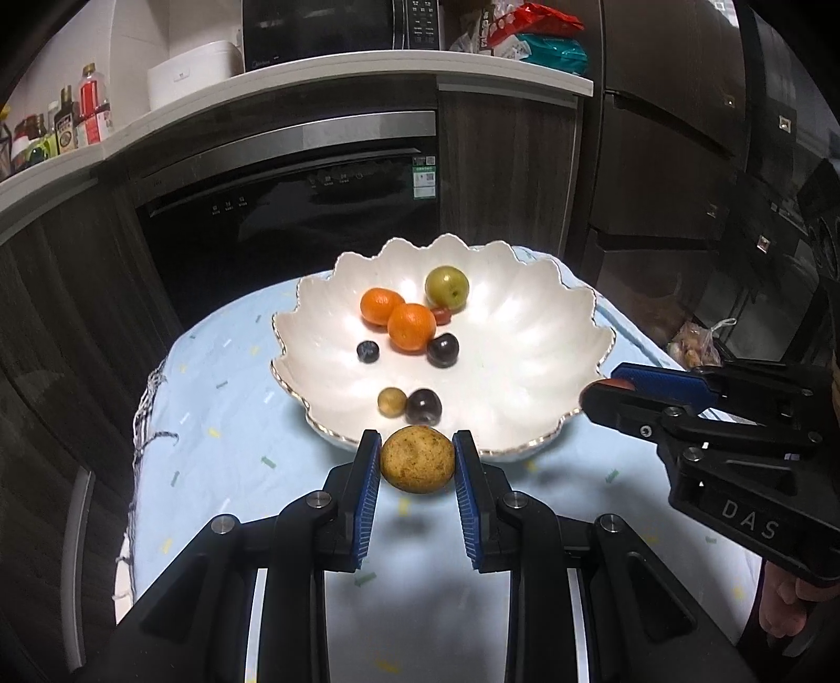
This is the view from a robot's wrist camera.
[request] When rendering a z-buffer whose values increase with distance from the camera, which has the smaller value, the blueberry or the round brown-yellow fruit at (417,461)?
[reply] The round brown-yellow fruit.
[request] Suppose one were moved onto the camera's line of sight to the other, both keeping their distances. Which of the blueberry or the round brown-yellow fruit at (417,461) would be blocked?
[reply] The blueberry.
